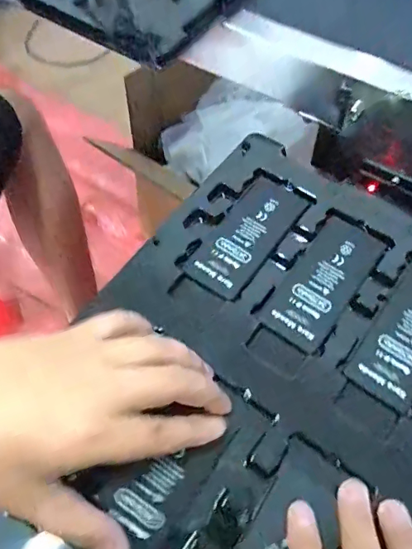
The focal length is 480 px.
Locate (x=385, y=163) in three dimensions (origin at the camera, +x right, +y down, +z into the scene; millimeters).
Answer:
(137, -85, 371)

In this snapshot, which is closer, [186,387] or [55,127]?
[186,387]

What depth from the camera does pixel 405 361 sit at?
0.958 feet

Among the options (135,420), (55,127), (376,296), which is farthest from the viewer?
(55,127)

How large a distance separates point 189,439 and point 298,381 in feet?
0.26

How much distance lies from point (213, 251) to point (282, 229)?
0.05m

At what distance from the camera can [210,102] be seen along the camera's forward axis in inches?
36.16

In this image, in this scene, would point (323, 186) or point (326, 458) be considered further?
point (323, 186)

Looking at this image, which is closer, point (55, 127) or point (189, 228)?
point (189, 228)

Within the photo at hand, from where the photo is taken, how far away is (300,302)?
31.2cm

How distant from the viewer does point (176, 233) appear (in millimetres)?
339

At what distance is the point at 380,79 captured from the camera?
13.26 inches

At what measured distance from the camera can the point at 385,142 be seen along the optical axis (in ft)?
1.18

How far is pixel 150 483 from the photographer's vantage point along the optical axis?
0.26 metres

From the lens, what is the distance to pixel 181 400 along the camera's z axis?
248 mm

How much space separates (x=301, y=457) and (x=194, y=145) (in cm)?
71.7

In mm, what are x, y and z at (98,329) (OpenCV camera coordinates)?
(-56, 29, 253)

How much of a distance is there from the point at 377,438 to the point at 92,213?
1018 millimetres

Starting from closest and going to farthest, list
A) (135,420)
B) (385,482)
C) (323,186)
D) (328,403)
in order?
(135,420), (385,482), (328,403), (323,186)

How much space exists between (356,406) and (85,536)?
162 mm

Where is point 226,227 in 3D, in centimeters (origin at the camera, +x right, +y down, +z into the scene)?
(1.4, -3.3, 34.3)

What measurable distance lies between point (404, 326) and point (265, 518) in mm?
143

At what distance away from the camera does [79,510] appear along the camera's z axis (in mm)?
228
